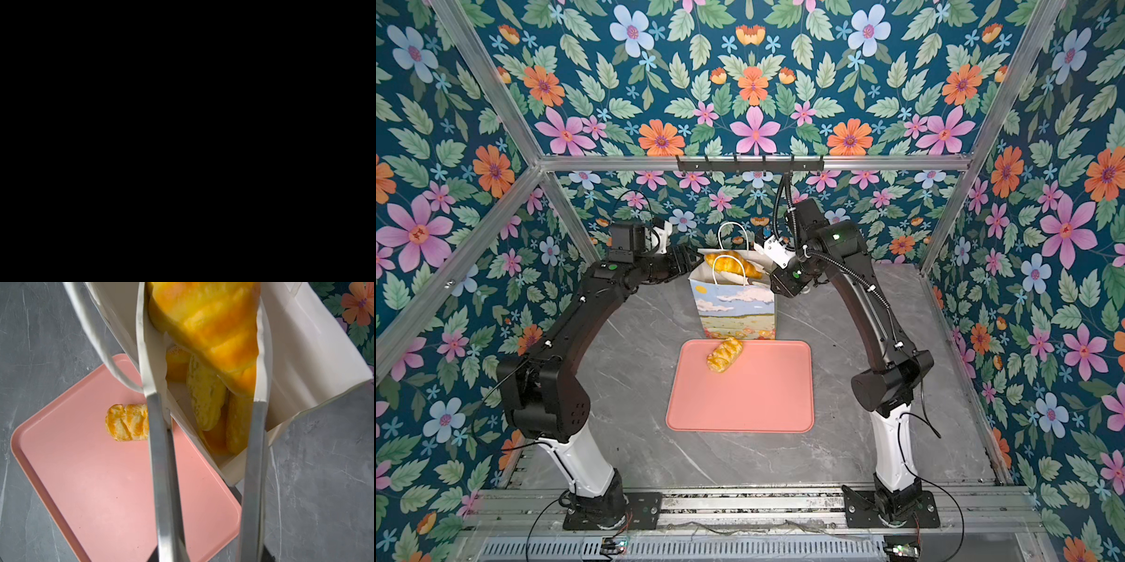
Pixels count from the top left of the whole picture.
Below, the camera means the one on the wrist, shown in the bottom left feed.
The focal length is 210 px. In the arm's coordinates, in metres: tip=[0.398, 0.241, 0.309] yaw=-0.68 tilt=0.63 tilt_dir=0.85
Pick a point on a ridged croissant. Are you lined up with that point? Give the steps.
Ridged croissant: pixel (203, 314)
Going straight down, the gripper lands at: (202, 491)
Error right in the picture ≈ -0.001 m
Error up in the picture ≈ 0.107 m
Picture right, in the arm's axes = (cos(yaw), sin(yaw)) = (cos(-0.68), sin(-0.68)) = (0.778, -0.629)
Picture up, in the arm's axes = (-sin(yaw), cos(yaw)) = (0.629, 0.778)
Move = error right × picture right + error up × picture up = -0.001 × (0.778, -0.629) + 0.107 × (0.629, 0.778) = (0.067, 0.084) m
Target = tip + move = (0.398, 0.241) + (0.067, 0.084) = (0.465, 0.325) m
Distance to move = √(0.067² + 0.084²) = 0.107 m
Lined up (within 0.02 m)? 0.107 ≥ 0.02, so no
